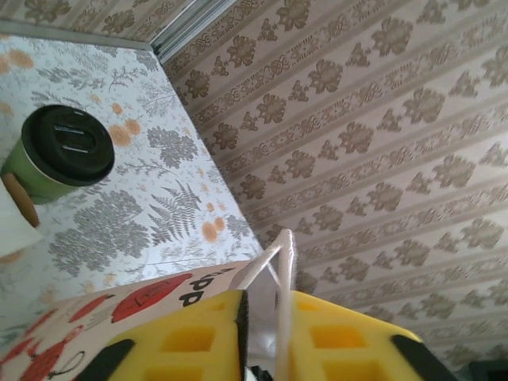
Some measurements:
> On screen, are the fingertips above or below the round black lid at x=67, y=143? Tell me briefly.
The fingertips appear below the round black lid at x=67, y=143 in the photo.
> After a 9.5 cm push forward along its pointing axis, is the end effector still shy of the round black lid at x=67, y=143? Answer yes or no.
Yes.
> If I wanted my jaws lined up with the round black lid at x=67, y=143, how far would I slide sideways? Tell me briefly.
Looks like 18.6 cm to the left.
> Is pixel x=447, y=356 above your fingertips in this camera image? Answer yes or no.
No.
